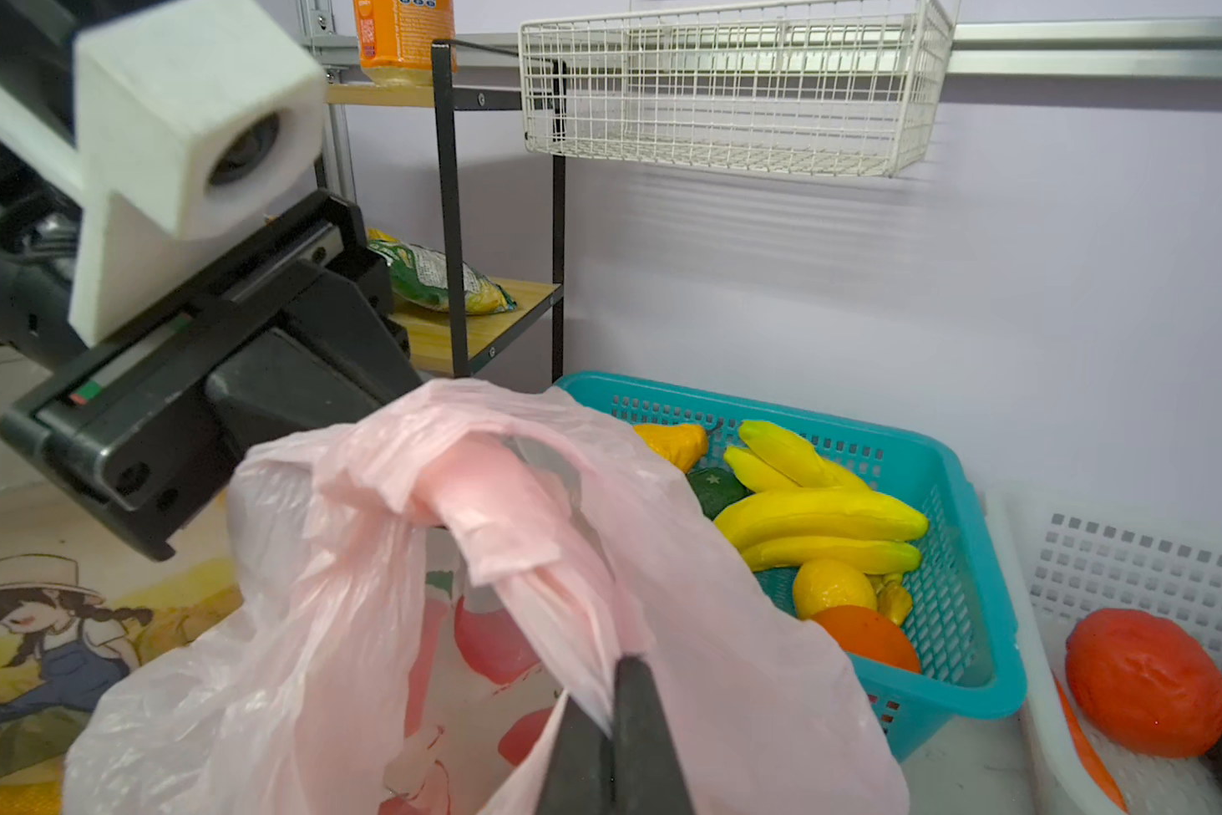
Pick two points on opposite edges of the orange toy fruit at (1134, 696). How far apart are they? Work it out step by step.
Real size ≈ 7.4 cm
Edges: (1105, 733), (1187, 633)
Size in the image = √((1187 - 1105)² + (733 - 633)²) = 129 px
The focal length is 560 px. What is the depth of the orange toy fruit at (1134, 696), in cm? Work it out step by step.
Distance from the camera = focal length · real size / size in the image = 560 · 7.4 / 129 = 32.1 cm
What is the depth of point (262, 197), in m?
0.116
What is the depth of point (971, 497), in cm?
40.4
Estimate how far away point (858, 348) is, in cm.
51.4
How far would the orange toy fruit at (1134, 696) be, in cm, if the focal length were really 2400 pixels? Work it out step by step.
Distance from the camera = focal length · real size / size in the image = 2400 · 7.4 / 129 = 137.7 cm
